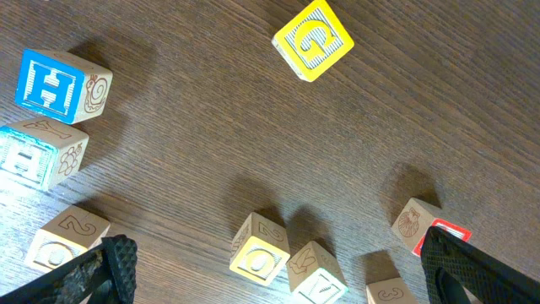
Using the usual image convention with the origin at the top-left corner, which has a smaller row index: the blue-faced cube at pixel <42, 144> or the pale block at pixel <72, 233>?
the blue-faced cube
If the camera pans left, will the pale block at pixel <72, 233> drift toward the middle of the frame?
yes
